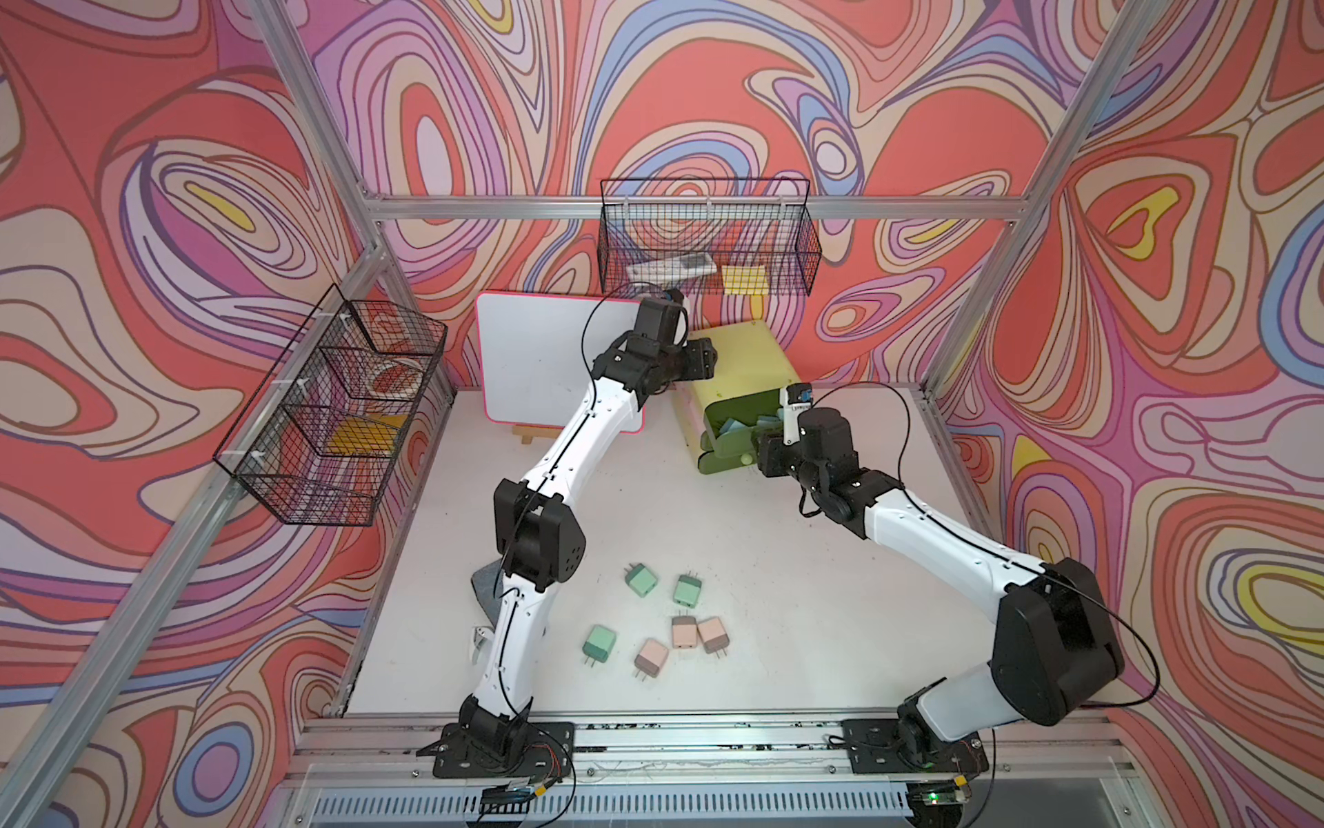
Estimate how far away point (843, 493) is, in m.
0.627
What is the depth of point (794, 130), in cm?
84.3
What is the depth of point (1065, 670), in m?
0.436
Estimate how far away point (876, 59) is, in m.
0.765
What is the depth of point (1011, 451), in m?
0.984
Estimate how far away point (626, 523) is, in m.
0.991
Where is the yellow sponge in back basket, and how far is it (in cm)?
(755, 278), 92.7 cm
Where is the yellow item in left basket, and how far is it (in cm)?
(352, 435), 72.7 cm
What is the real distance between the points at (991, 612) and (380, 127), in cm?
107.6
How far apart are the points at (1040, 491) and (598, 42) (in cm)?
104.0
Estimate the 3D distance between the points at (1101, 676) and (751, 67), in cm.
88.1
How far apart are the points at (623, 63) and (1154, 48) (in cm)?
74.2
